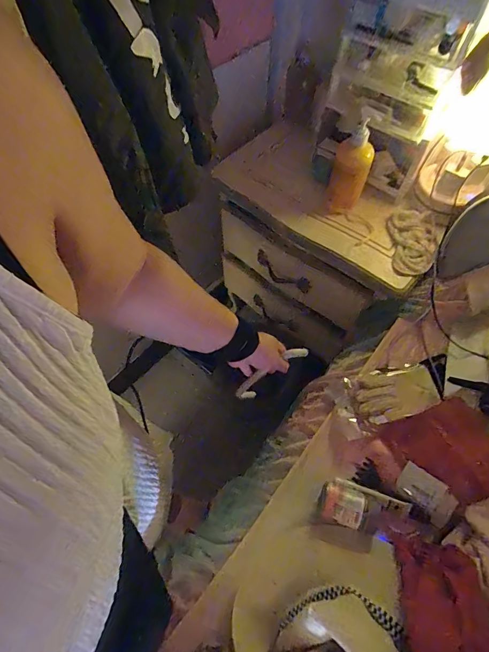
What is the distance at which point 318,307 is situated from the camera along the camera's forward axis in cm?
90.8

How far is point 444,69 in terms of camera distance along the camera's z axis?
600 millimetres

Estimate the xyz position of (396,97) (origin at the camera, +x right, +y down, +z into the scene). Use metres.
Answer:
(0.280, -0.420, 0.674)

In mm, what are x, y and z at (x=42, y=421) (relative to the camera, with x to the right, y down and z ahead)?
(-85, 40, 155)

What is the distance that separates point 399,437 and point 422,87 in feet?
2.048

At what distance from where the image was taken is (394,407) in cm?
64.1

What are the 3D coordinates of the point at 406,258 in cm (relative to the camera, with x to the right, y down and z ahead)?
(32.1, -13.4, 72.4)

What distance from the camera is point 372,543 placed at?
1.802ft

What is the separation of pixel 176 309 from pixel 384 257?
0.499 metres

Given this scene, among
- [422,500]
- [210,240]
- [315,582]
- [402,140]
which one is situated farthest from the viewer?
[210,240]

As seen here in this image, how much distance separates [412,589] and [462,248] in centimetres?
57.9

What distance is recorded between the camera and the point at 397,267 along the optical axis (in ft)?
2.372

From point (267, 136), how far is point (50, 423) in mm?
903

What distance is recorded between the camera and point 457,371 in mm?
678

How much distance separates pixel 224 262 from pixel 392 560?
0.781 m

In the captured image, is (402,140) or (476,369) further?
(402,140)

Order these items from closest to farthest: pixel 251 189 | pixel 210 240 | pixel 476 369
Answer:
pixel 476 369 → pixel 251 189 → pixel 210 240

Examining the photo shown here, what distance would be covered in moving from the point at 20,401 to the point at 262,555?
21.38 inches

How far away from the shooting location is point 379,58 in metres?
0.658

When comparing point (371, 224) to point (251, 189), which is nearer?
point (371, 224)

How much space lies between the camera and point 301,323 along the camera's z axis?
97.4cm

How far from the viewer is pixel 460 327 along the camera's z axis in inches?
27.39

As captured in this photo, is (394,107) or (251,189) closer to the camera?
(394,107)
